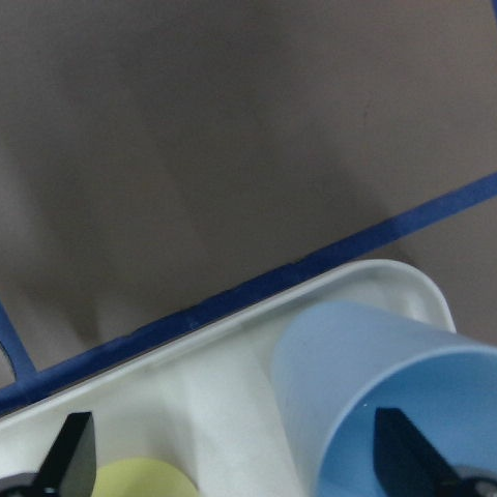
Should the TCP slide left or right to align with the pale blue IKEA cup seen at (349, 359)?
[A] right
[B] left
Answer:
A
